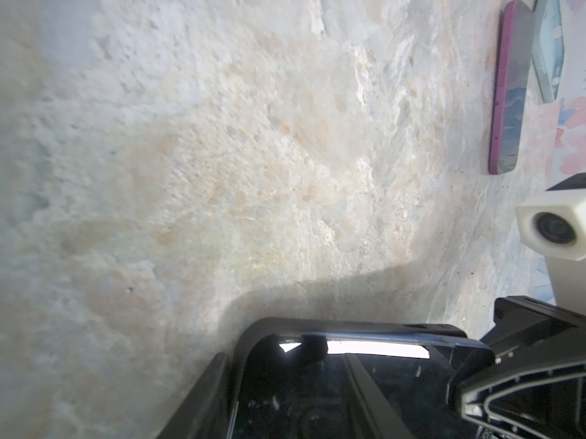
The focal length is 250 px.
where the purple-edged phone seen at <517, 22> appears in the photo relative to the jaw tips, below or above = above
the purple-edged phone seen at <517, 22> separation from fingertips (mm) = 335
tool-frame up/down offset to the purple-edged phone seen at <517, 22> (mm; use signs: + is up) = 142
